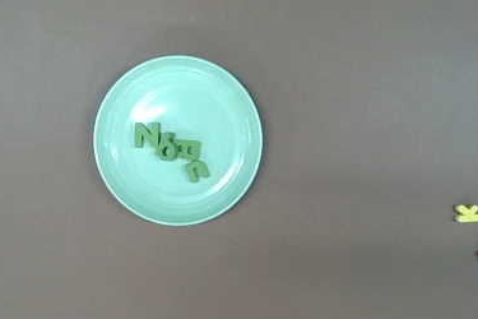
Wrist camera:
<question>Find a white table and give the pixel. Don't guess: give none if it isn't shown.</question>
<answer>none</answer>
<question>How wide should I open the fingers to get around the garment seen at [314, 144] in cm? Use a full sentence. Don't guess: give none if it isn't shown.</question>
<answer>none</answer>
